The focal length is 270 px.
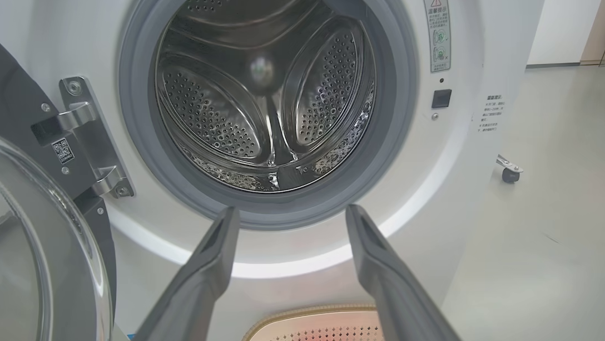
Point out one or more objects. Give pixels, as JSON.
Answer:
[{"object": "drum", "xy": [266, 81]}]

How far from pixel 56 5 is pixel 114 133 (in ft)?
0.413

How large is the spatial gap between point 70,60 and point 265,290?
0.387 m

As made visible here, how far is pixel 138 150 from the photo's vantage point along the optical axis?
0.310 m

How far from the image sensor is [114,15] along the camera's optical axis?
247 millimetres

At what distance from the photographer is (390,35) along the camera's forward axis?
29.8 cm

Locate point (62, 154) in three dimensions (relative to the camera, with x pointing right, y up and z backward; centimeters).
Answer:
(-21.7, 1.5, -23.2)

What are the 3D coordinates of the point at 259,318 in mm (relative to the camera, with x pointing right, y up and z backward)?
(-71, -252, -446)

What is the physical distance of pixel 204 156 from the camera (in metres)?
0.364

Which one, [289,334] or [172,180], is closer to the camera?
[172,180]

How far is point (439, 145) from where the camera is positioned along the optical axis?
1.206 ft

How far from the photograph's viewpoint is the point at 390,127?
0.347 meters

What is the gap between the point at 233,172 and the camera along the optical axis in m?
0.381

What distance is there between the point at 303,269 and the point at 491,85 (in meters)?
0.349

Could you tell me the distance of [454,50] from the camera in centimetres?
31.1

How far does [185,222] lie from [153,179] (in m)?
0.073

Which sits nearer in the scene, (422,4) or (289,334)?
(422,4)
